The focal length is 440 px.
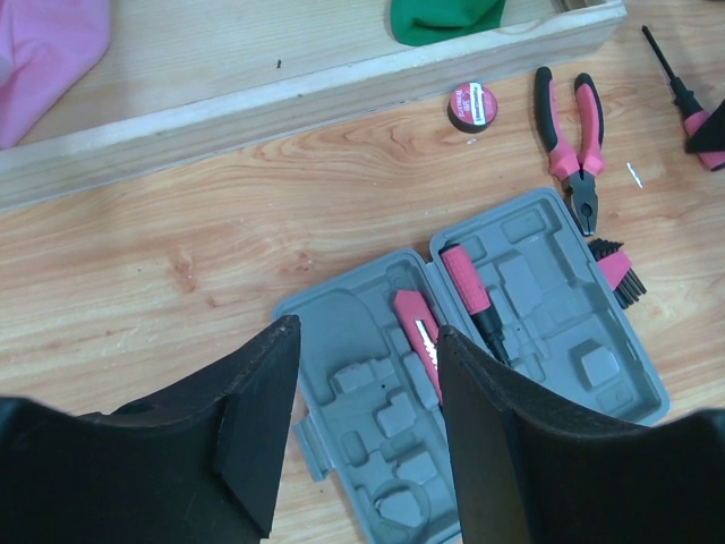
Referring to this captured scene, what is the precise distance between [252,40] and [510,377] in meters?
0.384

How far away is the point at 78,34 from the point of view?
34.2 centimetres

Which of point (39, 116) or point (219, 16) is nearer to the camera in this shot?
point (39, 116)

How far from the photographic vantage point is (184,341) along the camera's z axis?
32.9 cm

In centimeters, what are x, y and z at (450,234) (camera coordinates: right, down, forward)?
(6.3, -3.3, 34.5)

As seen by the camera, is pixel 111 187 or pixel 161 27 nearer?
pixel 111 187

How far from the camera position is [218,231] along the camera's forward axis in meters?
0.348

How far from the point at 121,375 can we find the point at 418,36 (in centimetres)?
36.9

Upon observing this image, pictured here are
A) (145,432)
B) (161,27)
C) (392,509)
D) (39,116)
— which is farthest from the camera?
(161,27)

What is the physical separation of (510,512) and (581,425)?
0.018m

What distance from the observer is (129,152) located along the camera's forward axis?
314 millimetres

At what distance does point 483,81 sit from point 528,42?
0.049 meters

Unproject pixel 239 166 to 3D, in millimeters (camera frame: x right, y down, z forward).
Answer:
(-106, -90, 360)

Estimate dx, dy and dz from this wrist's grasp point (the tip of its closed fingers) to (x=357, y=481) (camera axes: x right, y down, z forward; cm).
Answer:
(-0.8, 12.7, 16.3)

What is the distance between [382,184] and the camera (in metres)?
0.372

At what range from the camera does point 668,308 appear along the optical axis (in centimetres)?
38.0

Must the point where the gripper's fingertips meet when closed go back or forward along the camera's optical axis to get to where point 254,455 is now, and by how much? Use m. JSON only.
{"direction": "back", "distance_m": 0.055}

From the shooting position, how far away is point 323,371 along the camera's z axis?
0.328 meters

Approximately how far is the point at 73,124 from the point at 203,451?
14.96 inches

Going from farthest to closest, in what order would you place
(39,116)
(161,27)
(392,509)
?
(161,27), (39,116), (392,509)

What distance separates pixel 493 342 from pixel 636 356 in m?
0.115

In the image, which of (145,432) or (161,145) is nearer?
(145,432)

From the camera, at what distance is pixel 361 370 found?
319 mm

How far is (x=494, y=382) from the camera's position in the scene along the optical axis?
0.304 ft

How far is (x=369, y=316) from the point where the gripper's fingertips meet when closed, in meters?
0.193

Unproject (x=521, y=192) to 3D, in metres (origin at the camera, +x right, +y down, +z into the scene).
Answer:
(0.133, -0.073, 0.385)

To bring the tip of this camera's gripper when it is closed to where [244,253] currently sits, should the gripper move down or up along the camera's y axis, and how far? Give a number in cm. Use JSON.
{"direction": "up", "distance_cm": 3.6}
